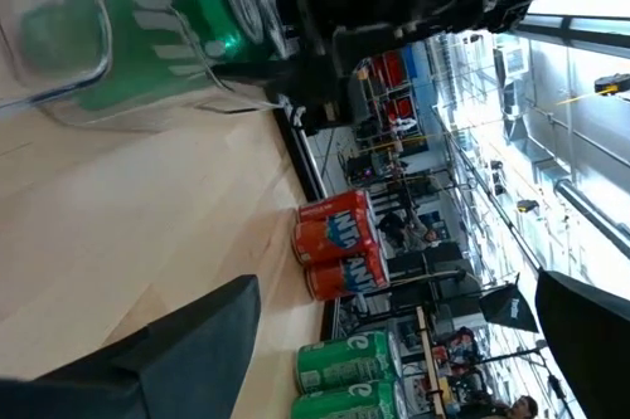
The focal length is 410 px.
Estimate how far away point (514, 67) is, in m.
4.836
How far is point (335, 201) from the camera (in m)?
0.712
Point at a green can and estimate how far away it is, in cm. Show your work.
Pixel: (358, 359)
Endpoints: (296, 369), (399, 352)
Size in the image = √((399 − 296)² + (369 − 352)²) = 104 px
Real size ≈ 13.1 cm
Depth = focal length × real size / size in the image = 410 × 13.1 / 104 = 51.6 cm
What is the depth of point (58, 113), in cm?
25.0
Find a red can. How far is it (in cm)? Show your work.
Pixel: (335, 237)
Endpoints: (329, 215), (339, 258)
Size in the image = √((339 − 329)² + (258 − 215)²) = 44 px
Real size ≈ 7.3 cm
Depth = focal length × real size / size in the image = 410 × 7.3 / 44 = 68.0 cm
